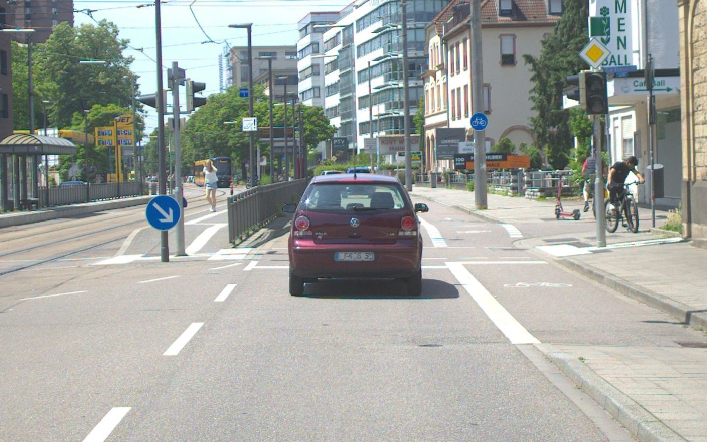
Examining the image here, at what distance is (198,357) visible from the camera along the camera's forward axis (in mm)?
13467

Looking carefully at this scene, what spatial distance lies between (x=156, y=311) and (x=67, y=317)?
0.93 metres

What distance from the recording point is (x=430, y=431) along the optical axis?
979 centimetres

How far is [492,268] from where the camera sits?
82.3 feet

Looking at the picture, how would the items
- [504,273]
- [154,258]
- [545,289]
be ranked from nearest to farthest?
1. [545,289]
2. [504,273]
3. [154,258]

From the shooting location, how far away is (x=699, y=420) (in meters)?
9.62

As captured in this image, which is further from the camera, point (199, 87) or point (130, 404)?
point (199, 87)

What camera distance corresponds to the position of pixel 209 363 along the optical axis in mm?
13078

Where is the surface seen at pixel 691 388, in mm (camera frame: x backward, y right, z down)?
(-11026, 2159, 1065)

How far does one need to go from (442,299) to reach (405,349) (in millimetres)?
5341

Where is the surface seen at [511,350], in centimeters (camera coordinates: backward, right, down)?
(-1407, 128, 105)

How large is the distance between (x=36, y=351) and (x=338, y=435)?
5.31 m

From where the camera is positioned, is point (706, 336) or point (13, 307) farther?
point (13, 307)

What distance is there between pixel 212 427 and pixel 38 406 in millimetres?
1473

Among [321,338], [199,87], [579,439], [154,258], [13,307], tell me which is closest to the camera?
[579,439]

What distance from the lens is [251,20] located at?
39467 millimetres

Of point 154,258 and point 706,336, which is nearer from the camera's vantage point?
point 706,336

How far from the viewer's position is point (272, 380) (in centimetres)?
1201

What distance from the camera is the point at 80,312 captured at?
59.2 ft

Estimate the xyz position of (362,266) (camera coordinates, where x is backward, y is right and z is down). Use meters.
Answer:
(-19.78, 0.10, 0.51)

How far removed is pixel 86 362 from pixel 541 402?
12.9 ft

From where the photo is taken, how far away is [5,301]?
20.3 m

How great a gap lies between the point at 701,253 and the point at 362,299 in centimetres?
794
